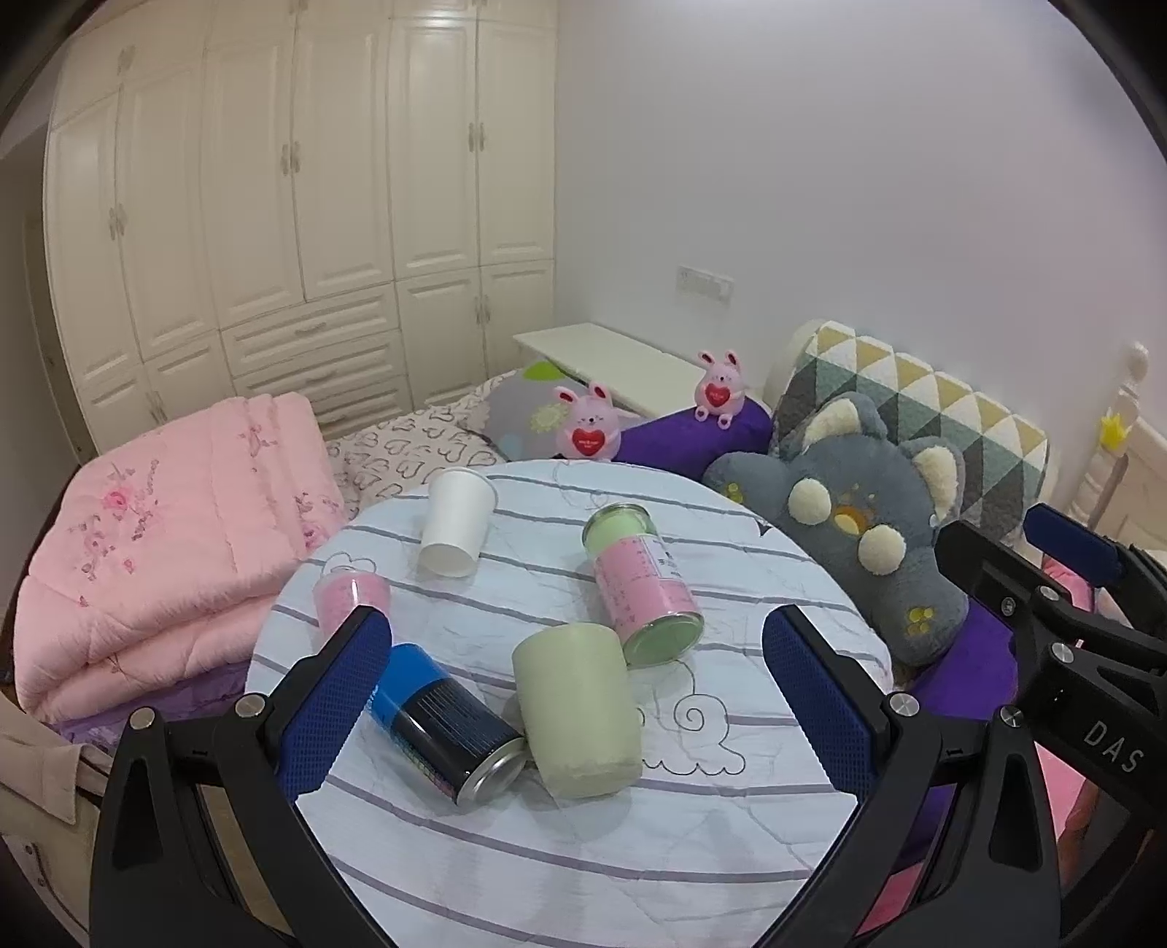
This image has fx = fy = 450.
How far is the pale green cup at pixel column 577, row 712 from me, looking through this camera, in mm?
239 millimeters
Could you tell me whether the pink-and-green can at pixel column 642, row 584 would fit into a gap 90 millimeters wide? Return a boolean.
True
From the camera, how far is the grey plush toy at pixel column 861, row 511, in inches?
28 inches
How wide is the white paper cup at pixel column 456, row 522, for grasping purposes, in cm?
6 centimeters
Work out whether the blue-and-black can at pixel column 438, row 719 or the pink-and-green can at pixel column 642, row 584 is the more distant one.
The pink-and-green can
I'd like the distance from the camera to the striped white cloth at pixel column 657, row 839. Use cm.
21 centimeters
